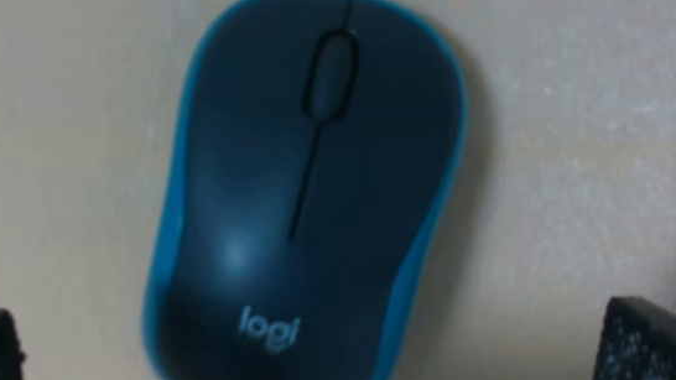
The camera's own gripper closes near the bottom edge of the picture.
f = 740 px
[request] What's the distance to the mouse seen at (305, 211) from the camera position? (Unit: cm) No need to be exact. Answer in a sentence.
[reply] It's 15 centimeters away.
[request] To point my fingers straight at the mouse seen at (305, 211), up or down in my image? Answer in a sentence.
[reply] Go up.
